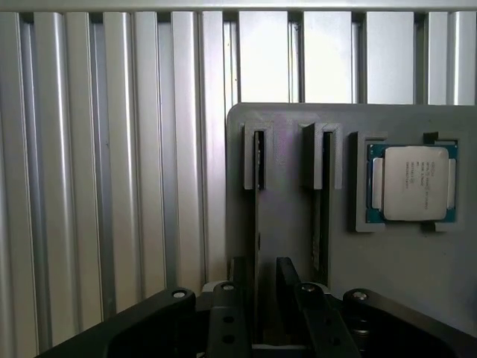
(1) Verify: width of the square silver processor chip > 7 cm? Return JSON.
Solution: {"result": false}
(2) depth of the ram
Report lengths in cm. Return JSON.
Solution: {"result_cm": 15.1}
